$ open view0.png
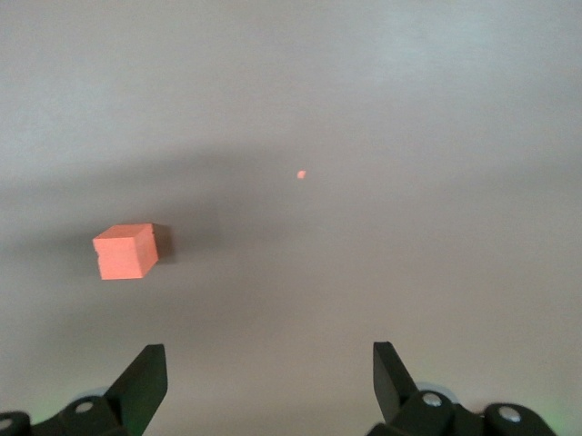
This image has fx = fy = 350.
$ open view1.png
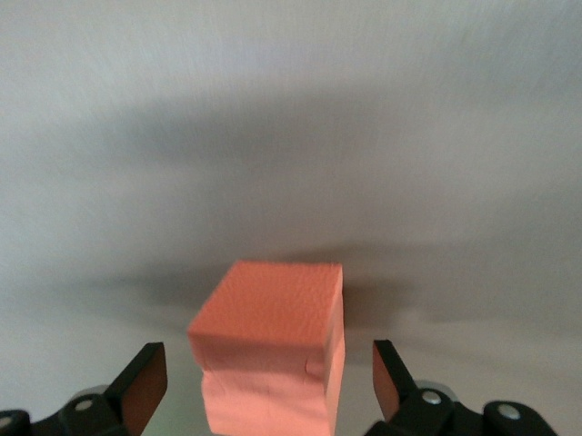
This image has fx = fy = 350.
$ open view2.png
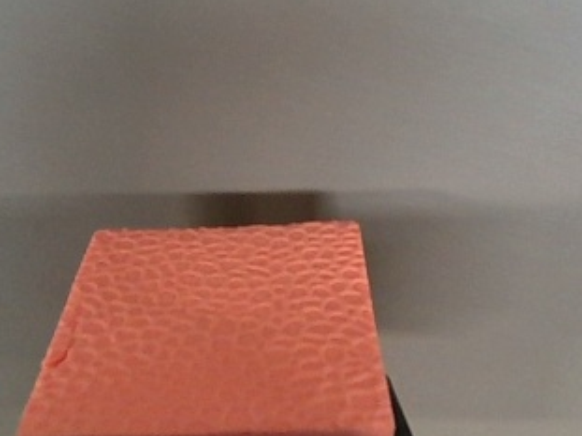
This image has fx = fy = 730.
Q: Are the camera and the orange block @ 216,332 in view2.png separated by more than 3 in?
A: yes
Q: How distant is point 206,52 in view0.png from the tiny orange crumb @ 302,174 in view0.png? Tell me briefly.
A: Around 8.0 in.
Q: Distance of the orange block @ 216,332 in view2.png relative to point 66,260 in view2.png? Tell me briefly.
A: Roughly 3.0 in.
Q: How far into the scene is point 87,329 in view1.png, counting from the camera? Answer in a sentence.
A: It's 10.1 in away.
